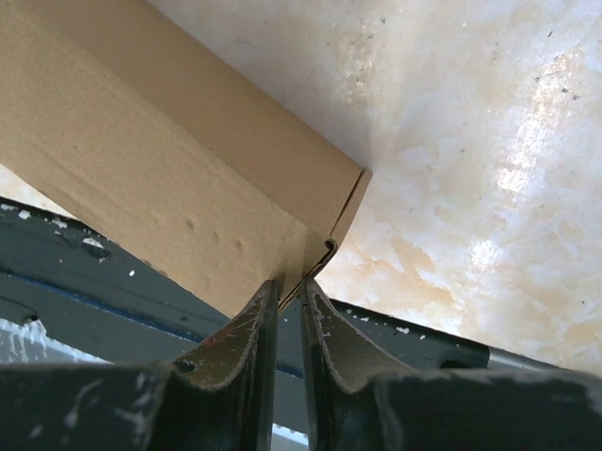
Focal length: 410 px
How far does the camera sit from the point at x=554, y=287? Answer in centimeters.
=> ~21.2 cm
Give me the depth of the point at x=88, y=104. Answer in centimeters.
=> ~13.9 cm
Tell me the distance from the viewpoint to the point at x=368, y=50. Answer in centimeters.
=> ~19.4 cm
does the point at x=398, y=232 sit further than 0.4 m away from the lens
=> nope
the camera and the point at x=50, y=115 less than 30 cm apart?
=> yep
